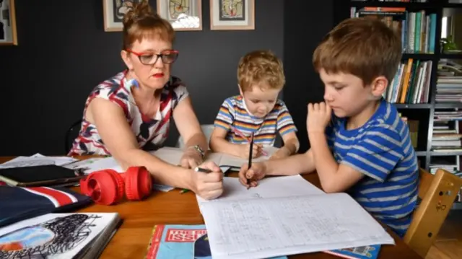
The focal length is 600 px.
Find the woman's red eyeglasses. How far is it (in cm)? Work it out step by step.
Position in the image: (154, 57)
Opposite edges: (127, 51), (177, 56)
Span in the image = √((177 - 127)² + (56 - 51)²) = 50 px
Actual span ≈ 14.5 cm
Distance from the camera = focal length × actual span / span in the image = 600 × 14.5 / 50 = 174.0 cm
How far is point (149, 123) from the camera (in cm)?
185.1
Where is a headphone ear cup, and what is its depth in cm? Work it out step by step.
Position in the image: (103, 186)
Opposite edges: (80, 184), (123, 188)
Span in the image = √((123 - 80)² + (188 - 184)²) = 43 px
Actual span ≈ 9.2 cm
Distance from the camera = focal length × actual span / span in the image = 600 × 9.2 / 43 = 128.4 cm
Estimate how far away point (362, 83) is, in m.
1.417
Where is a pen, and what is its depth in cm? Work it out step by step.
Position in the image: (250, 159)
Opposite edges: (247, 189), (252, 132)
Span in the image = √((252 - 247)² + (189 - 132)²) = 57 px
Actual span ≈ 13.6 cm
Distance from the camera = focal length × actual span / span in the image = 600 × 13.6 / 57 = 143.2 cm
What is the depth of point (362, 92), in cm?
142.2
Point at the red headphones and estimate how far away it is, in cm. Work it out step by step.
Position in the image: (117, 185)
Opposite edges: (80, 188), (151, 182)
Span in the image = √((151 - 80)² + (188 - 182)²) = 71 px
Actual span ≈ 15.5 cm
Distance from the camera = focal length × actual span / span in the image = 600 × 15.5 / 71 = 131.0 cm
